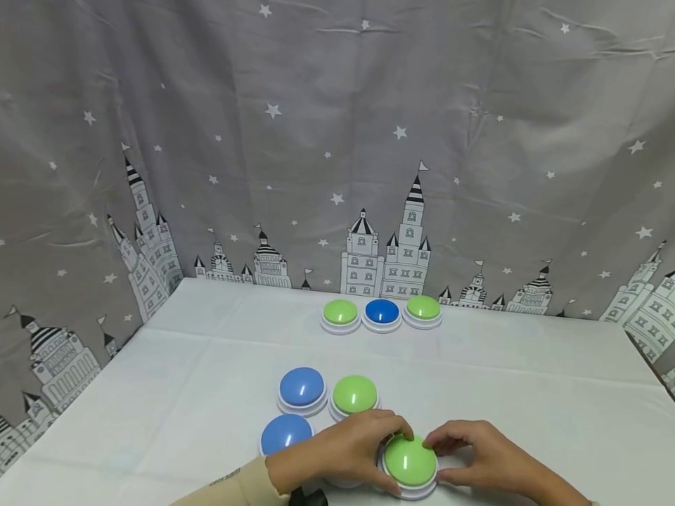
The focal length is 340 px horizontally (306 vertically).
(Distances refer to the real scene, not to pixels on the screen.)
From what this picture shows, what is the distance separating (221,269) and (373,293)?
363 mm

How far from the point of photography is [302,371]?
59.8cm

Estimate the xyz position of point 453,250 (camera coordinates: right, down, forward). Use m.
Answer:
(0.237, -0.005, 0.681)

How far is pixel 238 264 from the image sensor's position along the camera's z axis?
2.606 ft

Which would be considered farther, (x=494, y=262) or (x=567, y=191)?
(x=494, y=262)

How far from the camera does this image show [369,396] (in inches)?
21.40

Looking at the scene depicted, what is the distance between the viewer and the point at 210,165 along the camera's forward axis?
2.150ft

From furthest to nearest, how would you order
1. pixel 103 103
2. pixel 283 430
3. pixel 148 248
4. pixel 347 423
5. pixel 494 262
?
pixel 148 248
pixel 494 262
pixel 103 103
pixel 283 430
pixel 347 423

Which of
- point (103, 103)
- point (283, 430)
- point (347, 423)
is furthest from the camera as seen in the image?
point (103, 103)

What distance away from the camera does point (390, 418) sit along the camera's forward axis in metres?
0.45

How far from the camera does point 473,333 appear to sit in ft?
2.22

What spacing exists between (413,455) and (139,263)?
61.1 cm

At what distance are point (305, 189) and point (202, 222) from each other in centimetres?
25.8

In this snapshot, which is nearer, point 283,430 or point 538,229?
point 283,430

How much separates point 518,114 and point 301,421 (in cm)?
61.1

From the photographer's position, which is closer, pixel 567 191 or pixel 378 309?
pixel 567 191

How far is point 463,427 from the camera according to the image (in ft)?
1.46

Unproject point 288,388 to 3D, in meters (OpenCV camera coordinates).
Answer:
(-0.079, 0.248, 0.565)

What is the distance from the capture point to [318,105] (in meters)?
0.57

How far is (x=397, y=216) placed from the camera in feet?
2.18

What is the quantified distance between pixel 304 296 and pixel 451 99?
1.755 ft

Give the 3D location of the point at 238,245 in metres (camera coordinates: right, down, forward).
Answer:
(-0.215, -0.018, 0.759)

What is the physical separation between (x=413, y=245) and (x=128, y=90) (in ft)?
1.95
